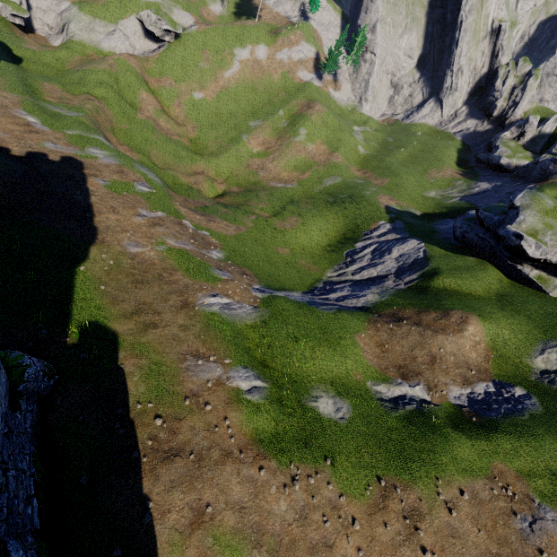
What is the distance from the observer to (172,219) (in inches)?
1113

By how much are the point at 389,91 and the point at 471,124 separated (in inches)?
806

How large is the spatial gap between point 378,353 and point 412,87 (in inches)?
2886

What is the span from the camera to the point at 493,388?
20276 mm

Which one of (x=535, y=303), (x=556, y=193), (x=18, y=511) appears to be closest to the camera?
(x=18, y=511)

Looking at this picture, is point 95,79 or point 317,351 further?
point 95,79

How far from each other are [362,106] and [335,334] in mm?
65694

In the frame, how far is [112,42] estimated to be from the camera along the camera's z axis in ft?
161

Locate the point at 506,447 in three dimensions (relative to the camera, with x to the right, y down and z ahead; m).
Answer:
(13.04, 9.67, 16.40)

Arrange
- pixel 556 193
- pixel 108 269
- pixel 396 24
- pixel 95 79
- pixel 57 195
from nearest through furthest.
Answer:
pixel 108 269
pixel 57 195
pixel 556 193
pixel 95 79
pixel 396 24

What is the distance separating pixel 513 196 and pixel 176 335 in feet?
112

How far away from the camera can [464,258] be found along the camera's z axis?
31400 mm

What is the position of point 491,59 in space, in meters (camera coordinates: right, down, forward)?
(45.40, -46.53, 61.10)

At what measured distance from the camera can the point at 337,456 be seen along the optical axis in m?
14.9

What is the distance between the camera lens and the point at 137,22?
51.3 meters

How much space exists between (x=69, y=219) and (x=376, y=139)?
6220 centimetres

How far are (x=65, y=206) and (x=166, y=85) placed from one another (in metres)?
40.5

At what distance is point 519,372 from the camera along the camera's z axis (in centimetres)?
2166

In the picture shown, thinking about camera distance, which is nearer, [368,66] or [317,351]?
[317,351]

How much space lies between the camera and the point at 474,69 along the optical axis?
62166 mm

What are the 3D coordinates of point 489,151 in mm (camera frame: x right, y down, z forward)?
(42189, -25469, 57468)

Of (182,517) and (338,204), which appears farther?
(338,204)

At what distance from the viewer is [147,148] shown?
137 ft
